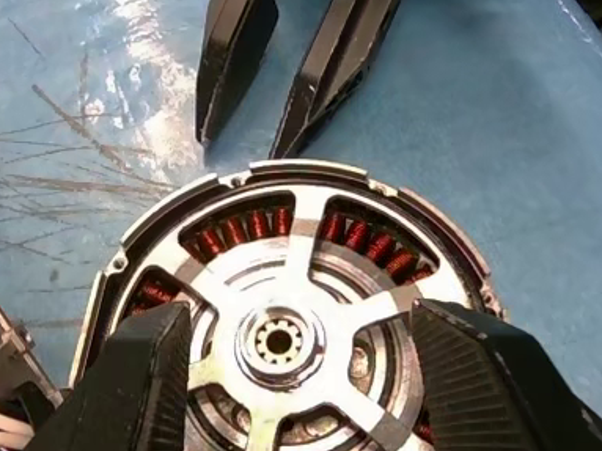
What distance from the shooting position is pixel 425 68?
0.207 m

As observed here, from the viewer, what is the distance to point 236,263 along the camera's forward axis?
5.58 inches

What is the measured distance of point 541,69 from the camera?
0.680 feet

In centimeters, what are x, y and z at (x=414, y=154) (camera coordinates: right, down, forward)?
(3.4, -2.1, 19.1)

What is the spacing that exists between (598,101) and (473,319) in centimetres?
13.0

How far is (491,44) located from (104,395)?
183 millimetres

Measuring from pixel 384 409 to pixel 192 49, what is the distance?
14.3 centimetres

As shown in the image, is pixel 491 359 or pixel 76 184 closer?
pixel 491 359

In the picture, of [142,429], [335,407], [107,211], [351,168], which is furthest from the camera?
[107,211]

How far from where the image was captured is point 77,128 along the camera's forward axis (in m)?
0.199

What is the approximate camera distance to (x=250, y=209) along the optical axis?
0.482 feet

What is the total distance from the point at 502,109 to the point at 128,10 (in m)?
0.134

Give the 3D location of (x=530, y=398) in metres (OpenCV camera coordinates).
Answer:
(0.027, 0.021, 0.074)

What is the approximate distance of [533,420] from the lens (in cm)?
7.0

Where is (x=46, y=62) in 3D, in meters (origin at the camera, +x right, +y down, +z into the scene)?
(-0.090, -0.058, 0.214)

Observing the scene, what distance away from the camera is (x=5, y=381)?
10.9 centimetres

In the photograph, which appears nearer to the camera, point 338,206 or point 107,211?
point 338,206

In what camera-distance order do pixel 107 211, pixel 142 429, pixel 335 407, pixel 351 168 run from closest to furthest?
pixel 142 429, pixel 335 407, pixel 351 168, pixel 107 211

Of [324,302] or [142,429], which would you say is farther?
[324,302]

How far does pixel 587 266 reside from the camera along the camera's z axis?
0.571ft

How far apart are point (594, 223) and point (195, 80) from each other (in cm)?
13.0

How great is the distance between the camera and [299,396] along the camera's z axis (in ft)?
0.410

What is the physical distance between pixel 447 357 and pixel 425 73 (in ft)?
0.410
